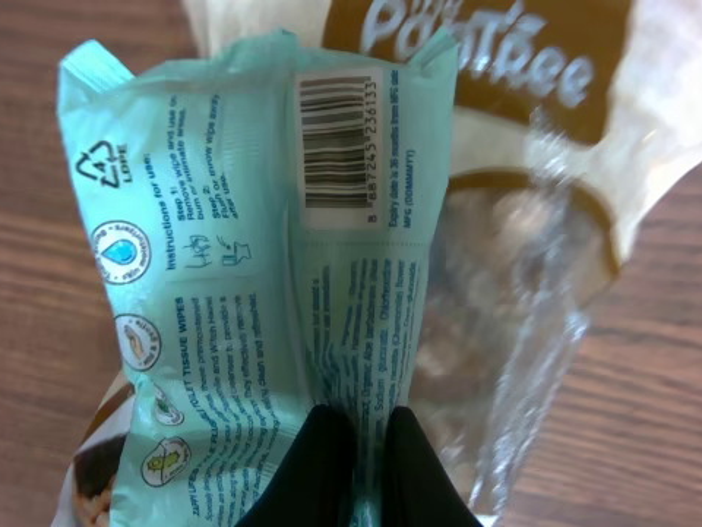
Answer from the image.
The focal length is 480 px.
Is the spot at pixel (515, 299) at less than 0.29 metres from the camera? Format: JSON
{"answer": true}
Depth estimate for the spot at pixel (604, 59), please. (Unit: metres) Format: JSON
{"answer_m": 0.128}
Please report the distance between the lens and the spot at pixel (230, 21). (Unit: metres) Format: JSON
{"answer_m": 0.142}
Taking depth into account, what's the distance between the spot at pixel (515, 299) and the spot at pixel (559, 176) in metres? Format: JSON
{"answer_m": 0.038}
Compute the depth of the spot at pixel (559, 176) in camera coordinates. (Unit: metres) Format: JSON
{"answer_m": 0.136}
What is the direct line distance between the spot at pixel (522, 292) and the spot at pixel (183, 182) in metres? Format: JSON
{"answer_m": 0.101}
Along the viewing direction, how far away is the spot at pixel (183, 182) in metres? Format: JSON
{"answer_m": 0.112}
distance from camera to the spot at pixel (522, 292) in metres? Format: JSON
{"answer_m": 0.144}
